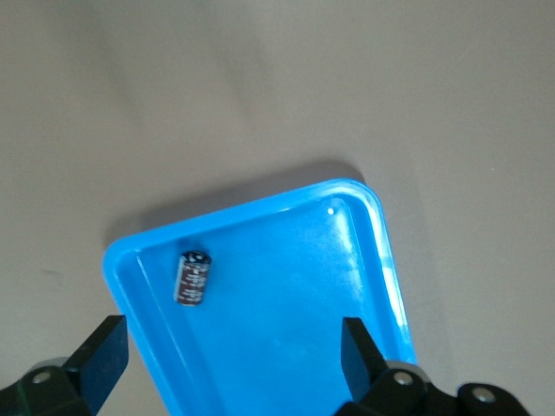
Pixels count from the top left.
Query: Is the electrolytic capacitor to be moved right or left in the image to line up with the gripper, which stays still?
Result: right
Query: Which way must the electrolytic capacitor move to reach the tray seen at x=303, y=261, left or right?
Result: right
